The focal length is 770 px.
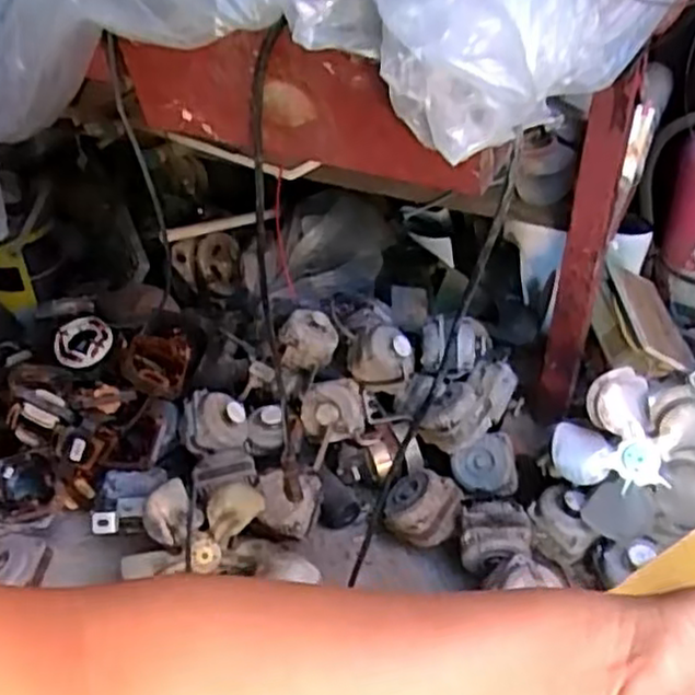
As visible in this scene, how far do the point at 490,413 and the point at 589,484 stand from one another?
0.156m

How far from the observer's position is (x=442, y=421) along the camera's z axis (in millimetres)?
981

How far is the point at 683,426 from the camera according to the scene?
904 millimetres

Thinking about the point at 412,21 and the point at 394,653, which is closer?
the point at 394,653

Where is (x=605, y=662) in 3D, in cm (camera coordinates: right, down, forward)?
(10.1, 12.3, 30.8)

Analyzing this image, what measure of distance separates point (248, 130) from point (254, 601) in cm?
46.3

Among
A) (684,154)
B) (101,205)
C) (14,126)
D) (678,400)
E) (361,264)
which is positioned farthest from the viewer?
(101,205)

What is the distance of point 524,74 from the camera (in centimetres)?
49.3

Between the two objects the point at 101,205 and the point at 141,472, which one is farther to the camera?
the point at 101,205

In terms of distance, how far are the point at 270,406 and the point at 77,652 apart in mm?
807

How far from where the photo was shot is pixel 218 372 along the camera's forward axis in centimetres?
109.5

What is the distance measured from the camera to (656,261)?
1.179m

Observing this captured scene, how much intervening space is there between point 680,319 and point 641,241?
14.9cm

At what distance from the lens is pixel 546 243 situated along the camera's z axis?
1.190m

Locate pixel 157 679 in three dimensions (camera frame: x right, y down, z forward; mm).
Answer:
(-68, 118, 272)

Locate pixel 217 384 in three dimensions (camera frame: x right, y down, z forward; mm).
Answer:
(-183, 52, 1079)

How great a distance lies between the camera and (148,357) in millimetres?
1054

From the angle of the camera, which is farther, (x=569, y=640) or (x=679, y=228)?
(x=679, y=228)

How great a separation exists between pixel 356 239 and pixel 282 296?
173 millimetres

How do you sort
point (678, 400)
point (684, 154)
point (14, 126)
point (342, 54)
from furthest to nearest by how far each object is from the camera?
1. point (684, 154)
2. point (678, 400)
3. point (14, 126)
4. point (342, 54)

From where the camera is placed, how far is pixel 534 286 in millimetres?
1228

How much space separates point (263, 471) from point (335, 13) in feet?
2.045

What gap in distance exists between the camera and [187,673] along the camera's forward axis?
27.7cm
